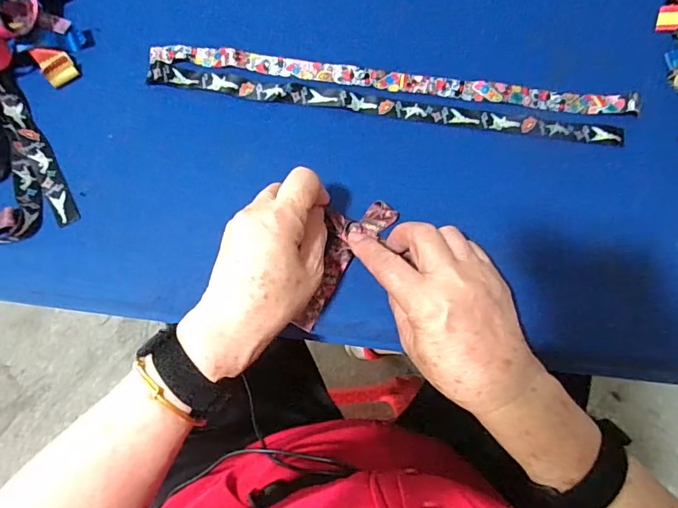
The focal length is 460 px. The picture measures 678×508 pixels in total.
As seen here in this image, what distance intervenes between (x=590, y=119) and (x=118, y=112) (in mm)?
434

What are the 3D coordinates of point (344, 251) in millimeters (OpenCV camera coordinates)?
(4, -2, 385)

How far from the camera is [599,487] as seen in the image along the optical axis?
300 millimetres

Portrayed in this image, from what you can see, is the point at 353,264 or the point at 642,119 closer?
the point at 353,264

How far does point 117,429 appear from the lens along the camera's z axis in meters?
0.288

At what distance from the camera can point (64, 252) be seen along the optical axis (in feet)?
1.275

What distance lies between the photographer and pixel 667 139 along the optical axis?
1.380ft

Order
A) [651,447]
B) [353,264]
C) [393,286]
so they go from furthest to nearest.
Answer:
[651,447], [353,264], [393,286]

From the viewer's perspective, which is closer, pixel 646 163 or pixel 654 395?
pixel 646 163

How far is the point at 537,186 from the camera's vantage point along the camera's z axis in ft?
1.359

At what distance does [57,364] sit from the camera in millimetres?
1067

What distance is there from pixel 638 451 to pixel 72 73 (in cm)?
132.8

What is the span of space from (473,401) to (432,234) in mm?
119

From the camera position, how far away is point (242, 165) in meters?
0.414

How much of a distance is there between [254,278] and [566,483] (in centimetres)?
24.5

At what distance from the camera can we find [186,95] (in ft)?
1.385

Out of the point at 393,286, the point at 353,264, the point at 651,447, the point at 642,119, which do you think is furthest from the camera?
the point at 651,447

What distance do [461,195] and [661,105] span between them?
0.208 m

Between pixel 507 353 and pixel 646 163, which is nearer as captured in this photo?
pixel 507 353

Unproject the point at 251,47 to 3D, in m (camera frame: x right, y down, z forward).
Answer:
(-0.086, -0.204, 0.455)

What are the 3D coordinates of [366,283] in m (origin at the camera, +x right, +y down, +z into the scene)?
(0.022, 0.024, 0.382)

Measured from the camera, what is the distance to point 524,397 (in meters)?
0.306

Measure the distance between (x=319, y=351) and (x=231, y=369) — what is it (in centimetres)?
78.4
